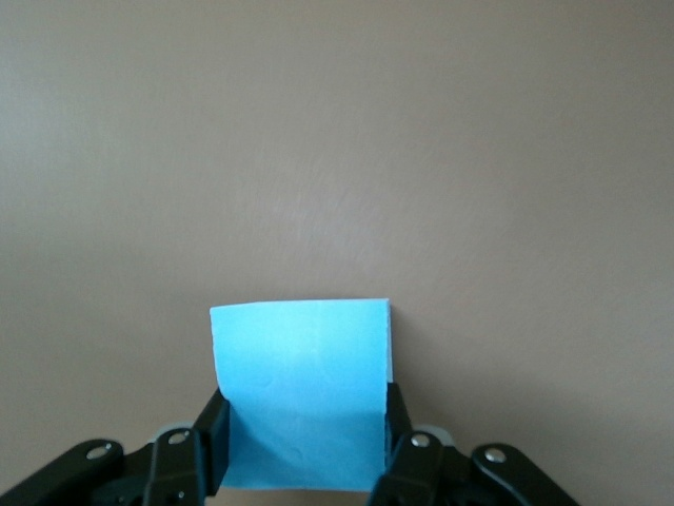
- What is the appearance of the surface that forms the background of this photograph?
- It is a plain, smooth, greyish-beige surface with soft shading.
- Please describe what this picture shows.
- Two black gripper fingers with metal screws hold a light-blue, square-looking object against a plain greyish-beige background.
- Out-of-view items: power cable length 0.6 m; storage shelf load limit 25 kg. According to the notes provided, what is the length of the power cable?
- 0.6 m
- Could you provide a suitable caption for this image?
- A black robotic gripper grasps a light-blue object before a plain backdrop.
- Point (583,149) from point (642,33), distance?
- 67 mm
